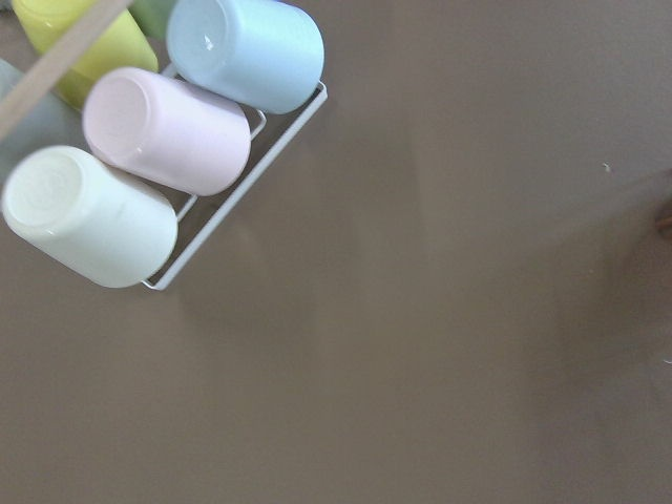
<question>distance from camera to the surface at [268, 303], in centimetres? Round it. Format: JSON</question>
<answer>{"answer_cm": 41}</answer>
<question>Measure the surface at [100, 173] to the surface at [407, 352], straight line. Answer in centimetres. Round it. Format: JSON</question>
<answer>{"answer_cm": 26}</answer>
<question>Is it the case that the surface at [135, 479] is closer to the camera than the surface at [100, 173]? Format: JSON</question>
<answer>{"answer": false}</answer>
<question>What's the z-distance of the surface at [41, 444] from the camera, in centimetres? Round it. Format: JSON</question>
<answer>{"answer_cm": 41}</answer>
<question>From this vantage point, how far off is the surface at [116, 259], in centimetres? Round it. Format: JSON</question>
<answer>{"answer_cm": 28}</answer>
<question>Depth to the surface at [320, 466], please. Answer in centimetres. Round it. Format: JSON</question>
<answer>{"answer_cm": 38}</answer>
